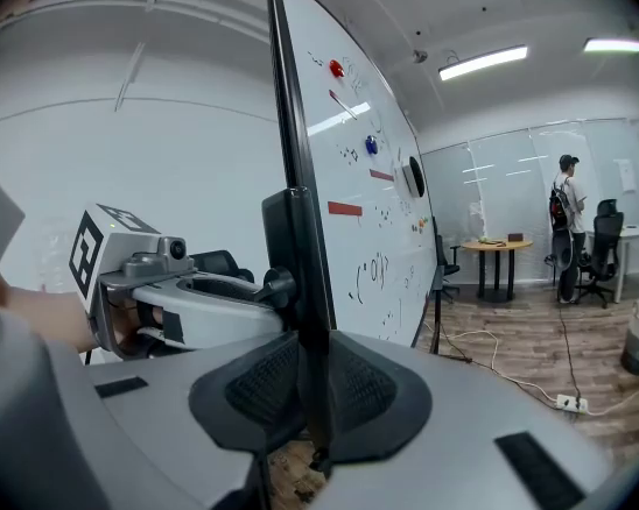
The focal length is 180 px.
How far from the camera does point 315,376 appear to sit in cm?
10.5

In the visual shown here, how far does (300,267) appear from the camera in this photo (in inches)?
4.00

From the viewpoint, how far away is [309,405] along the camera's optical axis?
0.346ft

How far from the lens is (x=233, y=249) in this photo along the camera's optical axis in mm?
1083

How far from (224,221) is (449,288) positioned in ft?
10.27

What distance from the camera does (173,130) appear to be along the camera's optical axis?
768 millimetres

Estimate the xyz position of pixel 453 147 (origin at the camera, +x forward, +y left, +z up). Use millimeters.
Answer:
(2361, -2378, 1860)

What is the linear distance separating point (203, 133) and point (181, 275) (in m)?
1.33

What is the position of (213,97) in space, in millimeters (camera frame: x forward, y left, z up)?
(914, 799, 1200)

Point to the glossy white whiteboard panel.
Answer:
(369,181)

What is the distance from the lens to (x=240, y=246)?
111.7cm

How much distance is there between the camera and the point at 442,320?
181.6 centimetres

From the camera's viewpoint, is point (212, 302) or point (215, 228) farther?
point (215, 228)

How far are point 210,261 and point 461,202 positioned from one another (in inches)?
140.54

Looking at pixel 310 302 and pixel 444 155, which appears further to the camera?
pixel 444 155

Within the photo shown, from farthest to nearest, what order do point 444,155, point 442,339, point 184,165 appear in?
point 444,155 > point 442,339 > point 184,165

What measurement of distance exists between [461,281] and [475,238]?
30.81 inches

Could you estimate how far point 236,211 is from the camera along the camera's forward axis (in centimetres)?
109.5
